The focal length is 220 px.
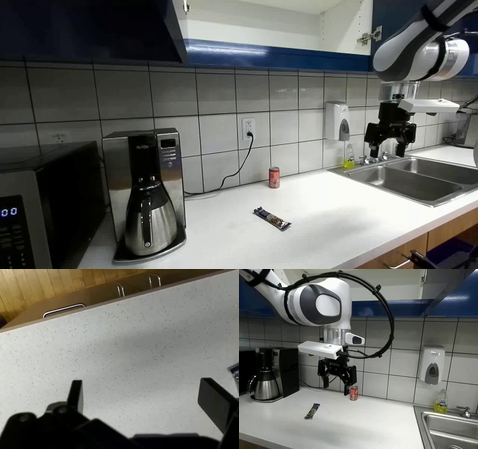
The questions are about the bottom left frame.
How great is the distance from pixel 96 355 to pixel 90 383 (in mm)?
66

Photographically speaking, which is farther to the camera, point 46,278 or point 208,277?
point 46,278

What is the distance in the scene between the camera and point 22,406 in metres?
0.46

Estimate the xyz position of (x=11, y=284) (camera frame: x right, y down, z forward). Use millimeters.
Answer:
(-605, -414, 1164)

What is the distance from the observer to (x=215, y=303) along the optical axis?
42.7 centimetres

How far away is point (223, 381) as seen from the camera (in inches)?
19.72

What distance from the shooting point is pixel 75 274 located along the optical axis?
1.20m

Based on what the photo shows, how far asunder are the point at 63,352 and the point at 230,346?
34.1cm

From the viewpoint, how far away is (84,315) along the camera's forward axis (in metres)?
0.40

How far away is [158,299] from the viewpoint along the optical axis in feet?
1.34

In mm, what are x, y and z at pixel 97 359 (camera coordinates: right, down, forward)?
(-45, 1, 437)

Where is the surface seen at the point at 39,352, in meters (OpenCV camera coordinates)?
(-0.159, -0.014, 0.413)

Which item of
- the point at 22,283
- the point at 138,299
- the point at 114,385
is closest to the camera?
the point at 138,299

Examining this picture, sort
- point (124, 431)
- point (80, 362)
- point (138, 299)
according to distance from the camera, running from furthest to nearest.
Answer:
point (124, 431) > point (80, 362) > point (138, 299)

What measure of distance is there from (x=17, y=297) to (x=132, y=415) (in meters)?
1.04

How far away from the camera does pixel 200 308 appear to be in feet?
1.40

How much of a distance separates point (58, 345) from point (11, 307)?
983 millimetres

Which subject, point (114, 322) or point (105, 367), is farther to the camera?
point (105, 367)

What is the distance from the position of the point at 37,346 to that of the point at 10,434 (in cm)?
34.3

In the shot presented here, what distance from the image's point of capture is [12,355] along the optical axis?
40.8 cm

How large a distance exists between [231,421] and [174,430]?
18.64 inches

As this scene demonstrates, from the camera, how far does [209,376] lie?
490 millimetres

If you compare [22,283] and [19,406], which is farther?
[22,283]
